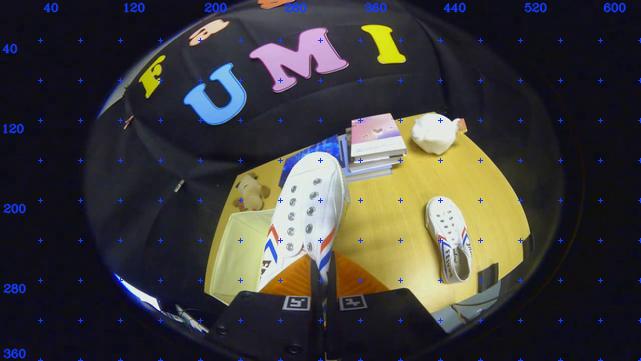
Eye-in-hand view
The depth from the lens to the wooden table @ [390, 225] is 37.6 centimeters.
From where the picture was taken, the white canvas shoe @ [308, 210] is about 14.9 centimeters away.
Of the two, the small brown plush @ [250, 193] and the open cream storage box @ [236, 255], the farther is the small brown plush.
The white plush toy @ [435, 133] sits 38.2 centimeters from the camera.
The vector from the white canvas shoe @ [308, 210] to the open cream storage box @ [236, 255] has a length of 34.8 centimeters.
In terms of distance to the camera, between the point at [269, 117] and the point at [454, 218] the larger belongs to the point at [269, 117].
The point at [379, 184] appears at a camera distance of 47.4 centimeters.
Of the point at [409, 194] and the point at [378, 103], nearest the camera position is the point at [409, 194].
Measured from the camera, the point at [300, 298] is 6.6 centimeters away.
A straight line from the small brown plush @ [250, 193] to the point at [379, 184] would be 48.6 centimeters long.
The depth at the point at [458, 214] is 26.0 centimeters.
